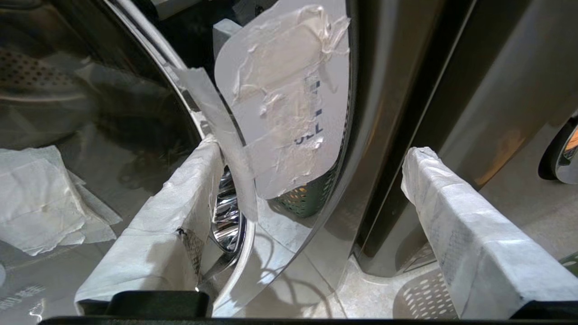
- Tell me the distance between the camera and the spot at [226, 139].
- From the viewpoint of this photo, the spot at [226, 139] is 10.7 cm away.
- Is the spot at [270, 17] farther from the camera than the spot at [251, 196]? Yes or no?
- No.
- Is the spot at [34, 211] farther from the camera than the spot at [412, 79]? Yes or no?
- No.
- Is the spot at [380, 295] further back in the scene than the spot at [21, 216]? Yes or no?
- Yes.
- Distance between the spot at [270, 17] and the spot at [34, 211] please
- As the crow flies, the spot at [270, 17] to the spot at [34, 211] is 12.2 cm.
